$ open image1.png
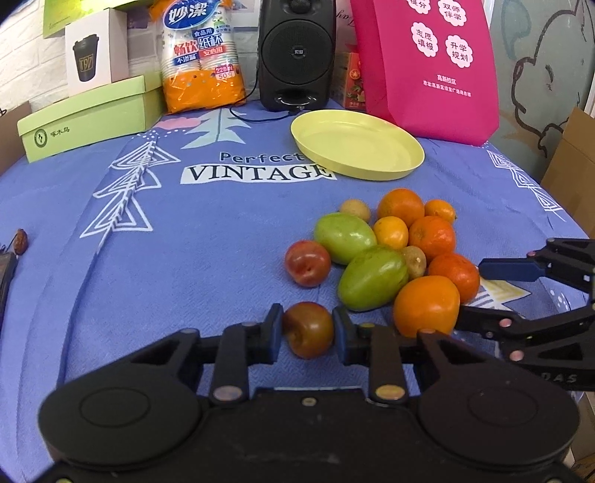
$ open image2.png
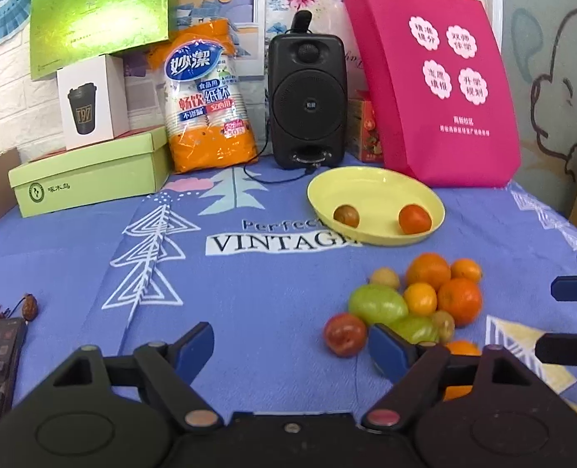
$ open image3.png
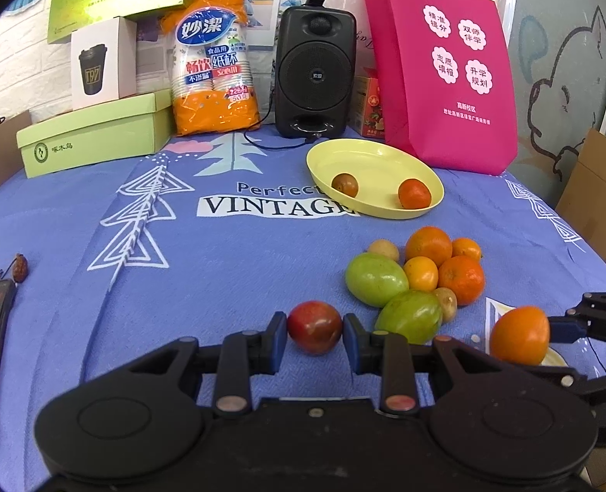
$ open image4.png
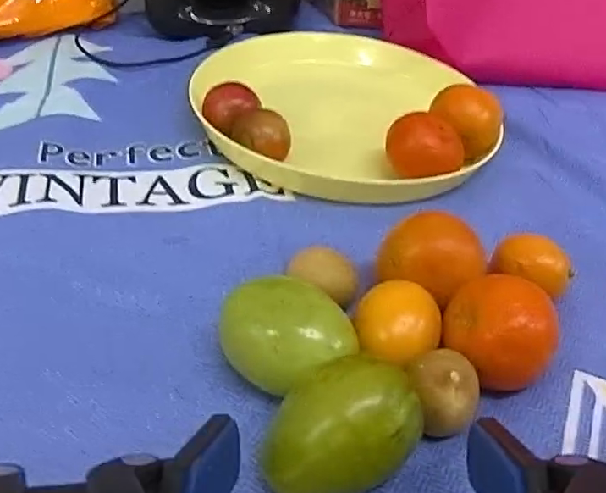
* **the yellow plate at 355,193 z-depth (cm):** 30
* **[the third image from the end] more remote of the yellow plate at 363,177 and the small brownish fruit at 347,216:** yellow plate
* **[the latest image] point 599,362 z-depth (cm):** 22
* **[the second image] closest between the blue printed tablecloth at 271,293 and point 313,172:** blue printed tablecloth at 271,293
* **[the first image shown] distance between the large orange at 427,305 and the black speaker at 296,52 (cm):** 43
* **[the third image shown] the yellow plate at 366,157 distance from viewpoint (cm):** 42
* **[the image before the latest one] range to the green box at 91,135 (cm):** 33
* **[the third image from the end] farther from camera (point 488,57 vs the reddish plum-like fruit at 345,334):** point 488,57
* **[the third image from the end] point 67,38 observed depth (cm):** 35
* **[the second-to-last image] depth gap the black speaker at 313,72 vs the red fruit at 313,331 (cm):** 25
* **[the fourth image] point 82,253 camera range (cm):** 26
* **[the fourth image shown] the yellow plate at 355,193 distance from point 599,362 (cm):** 14
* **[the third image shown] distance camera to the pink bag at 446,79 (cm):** 39
